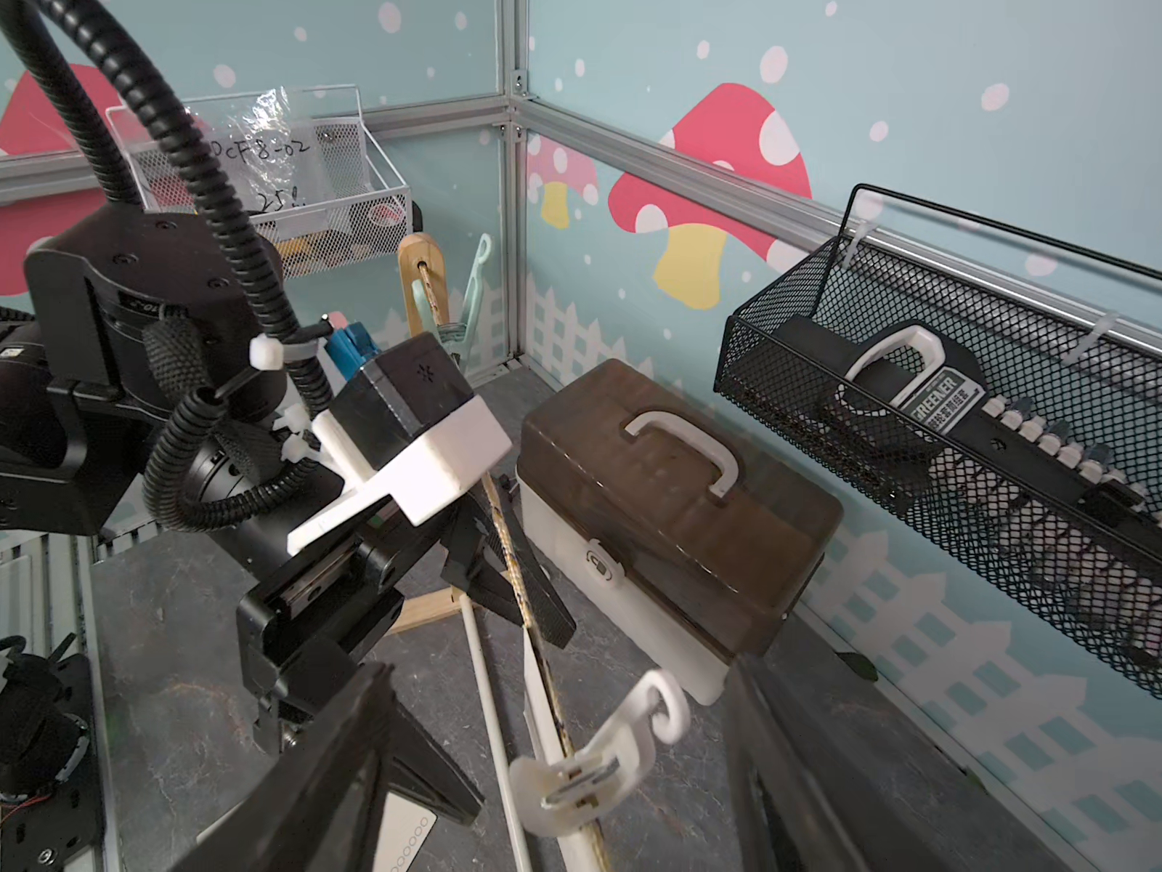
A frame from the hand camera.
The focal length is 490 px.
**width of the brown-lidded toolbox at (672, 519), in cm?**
30.9 cm.

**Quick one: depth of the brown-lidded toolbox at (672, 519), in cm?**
46.7 cm.

